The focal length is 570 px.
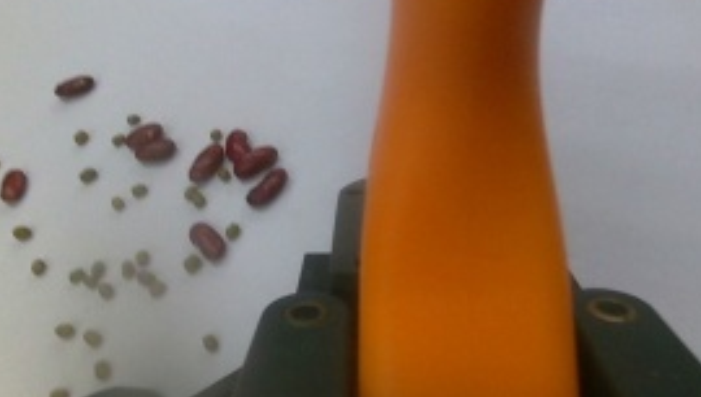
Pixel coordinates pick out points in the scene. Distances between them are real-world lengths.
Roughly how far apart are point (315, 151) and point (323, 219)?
27 millimetres

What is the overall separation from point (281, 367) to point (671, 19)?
19.7cm

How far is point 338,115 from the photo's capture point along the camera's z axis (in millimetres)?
203

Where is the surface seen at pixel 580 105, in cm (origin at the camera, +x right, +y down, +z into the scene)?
(7.7, -3.1, 18.5)

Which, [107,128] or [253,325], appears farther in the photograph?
[107,128]

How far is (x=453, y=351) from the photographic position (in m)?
0.067

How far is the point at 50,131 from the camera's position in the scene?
229 mm

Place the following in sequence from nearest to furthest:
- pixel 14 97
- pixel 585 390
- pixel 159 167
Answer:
pixel 585 390
pixel 159 167
pixel 14 97

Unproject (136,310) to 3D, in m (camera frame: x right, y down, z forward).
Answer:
(-0.067, 0.035, 0.179)

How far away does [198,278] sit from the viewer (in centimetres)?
18.0

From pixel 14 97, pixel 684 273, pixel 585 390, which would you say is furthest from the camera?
pixel 14 97

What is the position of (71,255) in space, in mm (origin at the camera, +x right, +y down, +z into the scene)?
(-95, 19, 195)

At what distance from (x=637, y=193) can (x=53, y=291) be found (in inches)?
7.40

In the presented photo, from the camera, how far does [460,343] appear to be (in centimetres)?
6.8

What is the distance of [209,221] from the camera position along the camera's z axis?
191 mm

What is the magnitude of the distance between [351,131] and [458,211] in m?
0.129

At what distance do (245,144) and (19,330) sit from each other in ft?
0.308

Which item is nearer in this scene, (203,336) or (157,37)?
(203,336)

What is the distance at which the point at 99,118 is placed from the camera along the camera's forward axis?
226 millimetres

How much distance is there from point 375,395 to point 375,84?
0.503 ft

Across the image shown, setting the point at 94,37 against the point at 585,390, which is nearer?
the point at 585,390

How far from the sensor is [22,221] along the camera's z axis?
0.680 feet

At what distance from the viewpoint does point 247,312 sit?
17.1 centimetres
